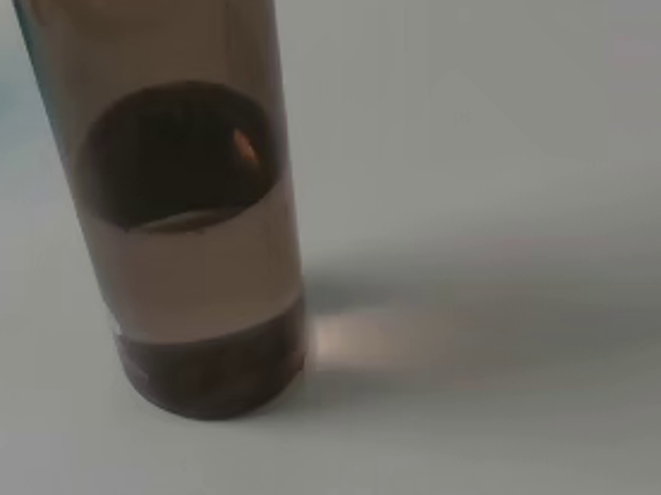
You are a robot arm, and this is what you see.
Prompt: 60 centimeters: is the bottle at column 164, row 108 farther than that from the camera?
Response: No

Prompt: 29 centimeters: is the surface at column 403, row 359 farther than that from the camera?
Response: Yes

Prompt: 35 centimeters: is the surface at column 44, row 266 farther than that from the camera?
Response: Yes

